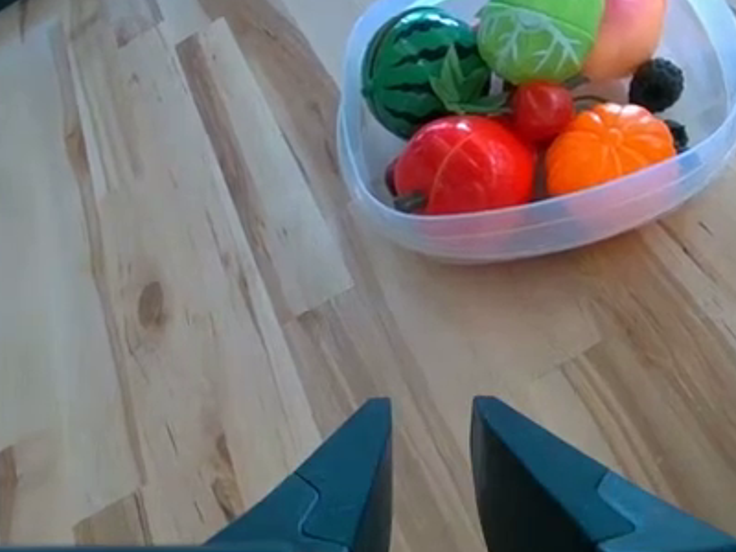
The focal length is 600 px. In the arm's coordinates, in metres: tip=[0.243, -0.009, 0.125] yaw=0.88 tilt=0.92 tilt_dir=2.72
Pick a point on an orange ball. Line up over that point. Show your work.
Orange ball: pixel (613, 142)
Spot straight below the gripper: (533, 544)
Error right in the image: about 0.058 m
Error up in the image: about 0.153 m
Image right, in the arm's axes = (cos(yaw), sin(yaw)) = (cos(0.88), sin(0.88)) = (0.637, 0.771)
Image up, in the arm's axes = (-sin(yaw), cos(yaw)) = (-0.771, 0.637)
Move = error right * image right + error up * image up = 0.058 * (0.637, 0.771) + 0.153 * (-0.771, 0.637) = (-0.081, 0.142) m
New position = tip + move = (0.243, -0.009) + (-0.081, 0.142) = (0.162, 0.133) m
Length of the move = sqrt((-0.081)^2 + 0.142^2) = 0.163 m
Lined up to begin with (within 0.02 m)? 0.163 >= 0.02, so no
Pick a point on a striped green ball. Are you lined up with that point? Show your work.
Striped green ball: pixel (413, 41)
Spot straight below the gripper: (533, 544)
Error right in the image: about -0.020 m
Error up in the image: about 0.217 m
Image right, in the arm's axes = (cos(yaw), sin(yaw)) = (cos(0.88), sin(0.88)) = (0.637, 0.771)
Image up, in the arm's axes = (-sin(yaw), cos(yaw)) = (-0.771, 0.637)
Move = error right * image right + error up * image up = -0.020 * (0.637, 0.771) + 0.217 * (-0.771, 0.637) = (-0.180, 0.123) m
New position = tip + move = (0.243, -0.009) + (-0.180, 0.123) = (0.063, 0.114) m
Length of the move = sqrt((-0.180)^2 + 0.123^2) = 0.218 m
Lined up (within 0.02 m)? 0.218 >= 0.02, so no
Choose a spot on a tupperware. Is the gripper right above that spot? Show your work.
Tupperware: pixel (551, 225)
Spot straight below the gripper: (533, 544)
Error right in the image: about 0.027 m
Error up in the image: about 0.117 m
Image right, in the arm's axes = (cos(yaw), sin(yaw)) = (cos(0.88), sin(0.88)) = (0.637, 0.771)
Image up, in the arm's axes = (-sin(yaw), cos(yaw)) = (-0.771, 0.637)
Move = error right * image right + error up * image up = 0.027 * (0.637, 0.771) + 0.117 * (-0.771, 0.637) = (-0.073, 0.095) m
New position = tip + move = (0.243, -0.009) + (-0.073, 0.095) = (0.170, 0.086) m
Length of the move = sqrt((-0.073)^2 + 0.095^2) = 0.120 m
Lined up (within 0.02 m)? 0.120 >= 0.02, so no
